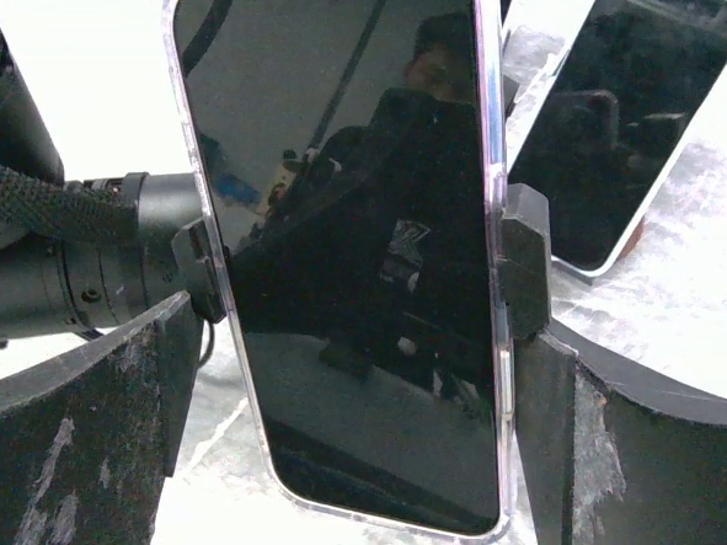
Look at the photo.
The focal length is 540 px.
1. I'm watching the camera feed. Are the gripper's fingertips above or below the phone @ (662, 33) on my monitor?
below
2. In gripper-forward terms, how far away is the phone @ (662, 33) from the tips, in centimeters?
16.3
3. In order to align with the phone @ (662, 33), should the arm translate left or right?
right
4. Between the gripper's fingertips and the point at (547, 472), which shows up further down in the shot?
the point at (547, 472)
